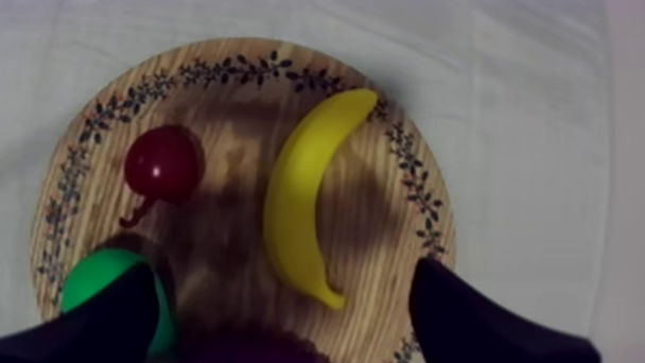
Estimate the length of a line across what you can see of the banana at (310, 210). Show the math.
True span ≈ 12.3 cm
Opposite edges: (298, 290), (329, 98)
Apparent span = √((329 − 298)² + (290 − 98)²) = 194 px
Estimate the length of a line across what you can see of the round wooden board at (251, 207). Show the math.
True span ≈ 19.6 cm
Opposite edges: (226, 322), (289, 43)
Apparent span = √((289 − 226)² + (322 − 43)²) = 286 px
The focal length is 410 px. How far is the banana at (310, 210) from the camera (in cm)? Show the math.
Depth = focal length × true span / apparent span = 410 × 12.3 / 194 = 26.0 cm
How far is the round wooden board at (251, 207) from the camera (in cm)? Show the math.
Depth = focal length × true span / apparent span = 410 × 19.6 / 286 = 28.1 cm
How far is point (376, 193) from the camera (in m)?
0.29
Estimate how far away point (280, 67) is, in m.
0.27
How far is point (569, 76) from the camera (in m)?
0.32
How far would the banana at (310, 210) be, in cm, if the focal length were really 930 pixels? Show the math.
Depth = focal length × true span / apparent span = 930 × 12.3 / 194 = 59.0 cm
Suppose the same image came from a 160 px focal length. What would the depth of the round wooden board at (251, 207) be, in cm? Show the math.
Depth = focal length × true span / apparent span = 160 × 19.6 / 286 = 11.0 cm
